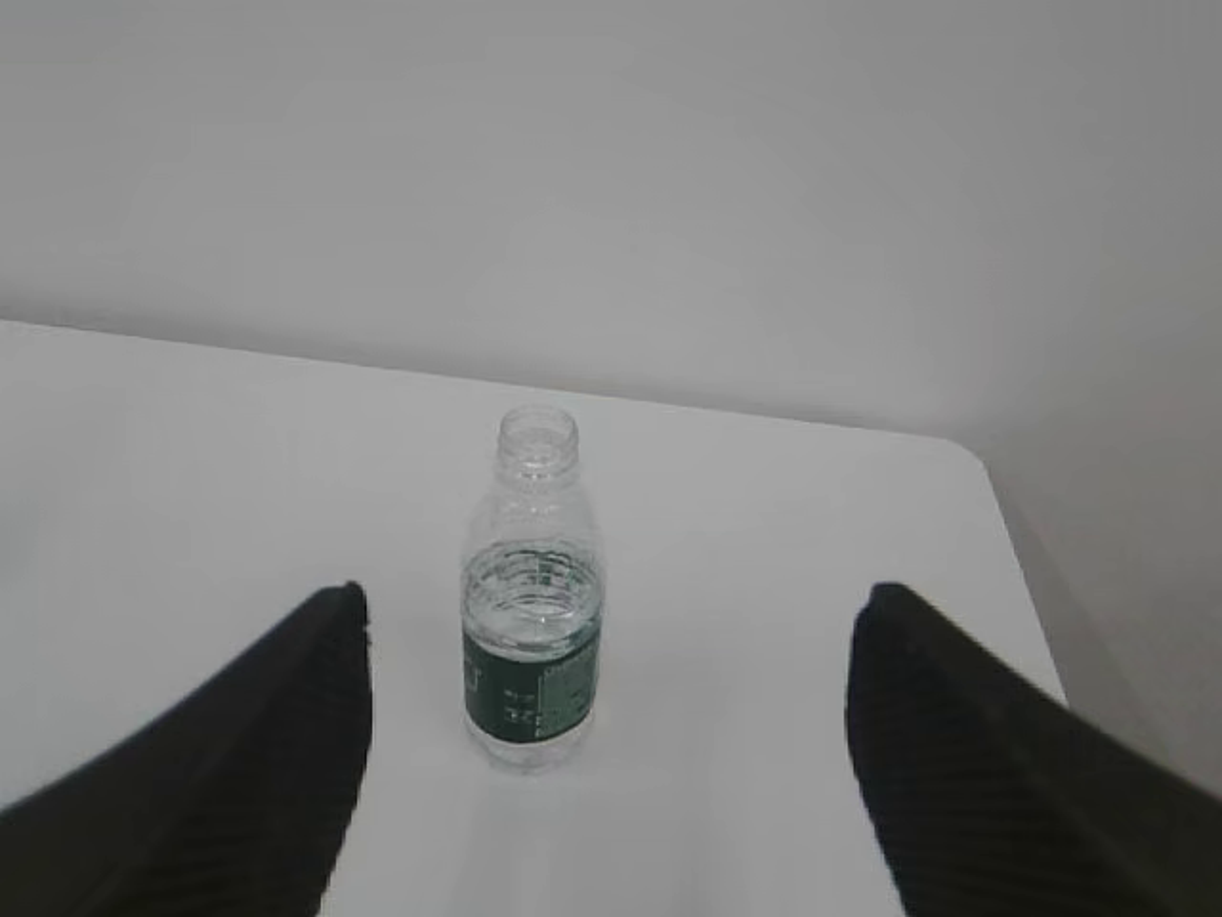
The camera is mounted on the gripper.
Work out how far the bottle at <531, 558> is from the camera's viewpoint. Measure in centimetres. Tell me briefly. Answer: The bottle at <531, 558> appears at a camera distance of 36.2 centimetres.
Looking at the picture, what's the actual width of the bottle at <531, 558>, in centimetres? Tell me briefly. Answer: A gripper closing on the bottle at <531, 558> needs an opening of about 5.7 centimetres.
